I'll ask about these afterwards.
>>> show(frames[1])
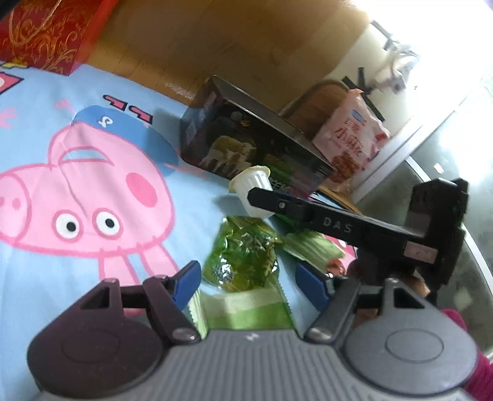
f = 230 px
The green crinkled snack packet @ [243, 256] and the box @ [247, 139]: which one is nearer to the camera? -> the green crinkled snack packet
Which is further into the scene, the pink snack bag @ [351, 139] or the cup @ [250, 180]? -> the pink snack bag
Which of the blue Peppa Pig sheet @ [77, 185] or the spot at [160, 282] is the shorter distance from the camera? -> the spot at [160, 282]
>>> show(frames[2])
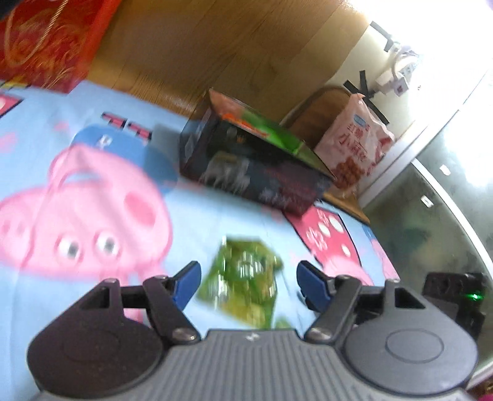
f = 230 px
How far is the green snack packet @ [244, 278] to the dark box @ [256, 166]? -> approx. 0.127 metres
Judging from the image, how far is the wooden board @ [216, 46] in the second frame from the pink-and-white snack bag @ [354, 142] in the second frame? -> approx. 0.340 metres
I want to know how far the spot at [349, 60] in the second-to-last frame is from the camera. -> approx. 0.407 metres
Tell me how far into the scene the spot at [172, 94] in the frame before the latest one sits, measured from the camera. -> approx. 0.346 metres
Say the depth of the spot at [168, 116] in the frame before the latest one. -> approx. 0.285 metres
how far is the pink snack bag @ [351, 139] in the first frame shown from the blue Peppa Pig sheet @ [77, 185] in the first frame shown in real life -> approx. 0.498 metres
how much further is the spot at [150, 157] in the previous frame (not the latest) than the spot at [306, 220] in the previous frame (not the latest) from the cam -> approx. 0.033 metres
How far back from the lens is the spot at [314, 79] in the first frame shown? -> approx. 0.399 metres
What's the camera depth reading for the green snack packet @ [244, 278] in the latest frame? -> approx. 0.190 metres
